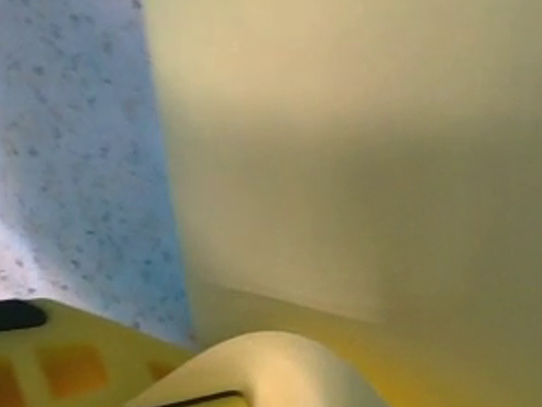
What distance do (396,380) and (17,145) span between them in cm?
10.7

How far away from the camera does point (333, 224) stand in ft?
0.335

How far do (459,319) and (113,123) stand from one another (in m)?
0.075

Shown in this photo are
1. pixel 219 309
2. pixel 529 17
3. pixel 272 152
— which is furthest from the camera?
pixel 219 309

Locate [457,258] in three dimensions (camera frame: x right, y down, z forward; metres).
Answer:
(0.023, 0.007, 0.089)

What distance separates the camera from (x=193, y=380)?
11.8cm

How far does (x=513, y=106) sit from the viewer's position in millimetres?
78

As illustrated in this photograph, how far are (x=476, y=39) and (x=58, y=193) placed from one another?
107 millimetres

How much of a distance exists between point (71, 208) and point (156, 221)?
3.1 centimetres

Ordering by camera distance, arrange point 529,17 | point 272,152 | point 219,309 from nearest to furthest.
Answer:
point 529,17
point 272,152
point 219,309

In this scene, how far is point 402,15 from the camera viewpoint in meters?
0.085

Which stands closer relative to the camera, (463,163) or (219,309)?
(463,163)

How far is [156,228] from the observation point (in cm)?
13.5

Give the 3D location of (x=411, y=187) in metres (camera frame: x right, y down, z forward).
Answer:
(0.018, -0.002, 0.091)

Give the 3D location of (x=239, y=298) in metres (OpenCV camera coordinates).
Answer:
(-0.005, 0.016, 0.123)

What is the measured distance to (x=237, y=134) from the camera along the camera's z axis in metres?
0.112

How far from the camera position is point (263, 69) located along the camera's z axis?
4.09 inches

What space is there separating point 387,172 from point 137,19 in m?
0.054

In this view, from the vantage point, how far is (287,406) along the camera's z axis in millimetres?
115

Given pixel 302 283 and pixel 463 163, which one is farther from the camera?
pixel 302 283

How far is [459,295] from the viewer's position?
9.0cm

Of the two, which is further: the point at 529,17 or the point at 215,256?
the point at 215,256
